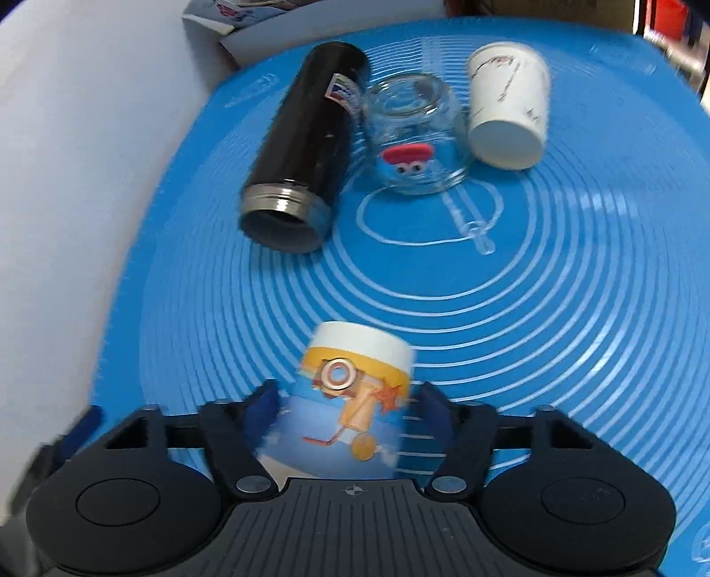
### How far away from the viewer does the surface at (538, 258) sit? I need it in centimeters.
17.3 cm

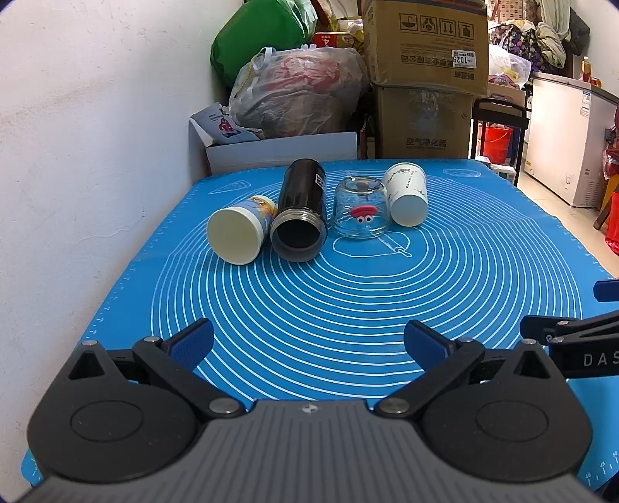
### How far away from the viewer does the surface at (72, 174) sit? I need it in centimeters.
25.8 cm

